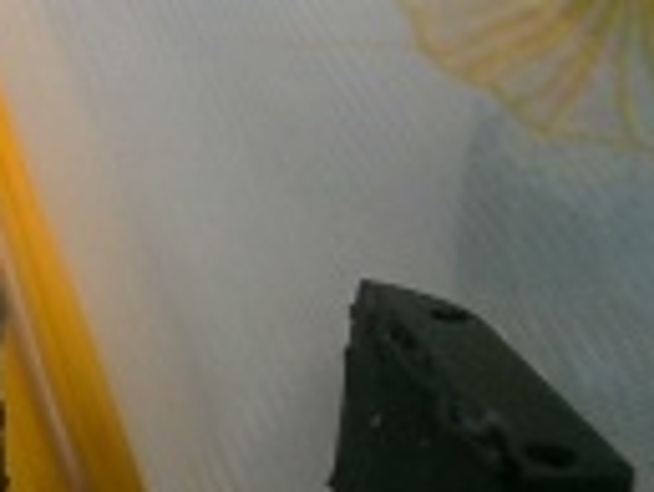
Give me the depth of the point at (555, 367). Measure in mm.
135 mm
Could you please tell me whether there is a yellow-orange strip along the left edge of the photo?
Yes, a yellow-orange strip runs along the left edge.
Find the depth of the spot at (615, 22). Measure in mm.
165 mm
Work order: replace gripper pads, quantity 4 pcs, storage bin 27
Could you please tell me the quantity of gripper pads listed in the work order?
4 pcs
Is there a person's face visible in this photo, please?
No, there isn't.
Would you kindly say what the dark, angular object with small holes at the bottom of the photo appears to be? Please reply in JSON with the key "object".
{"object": "gripper finger"}
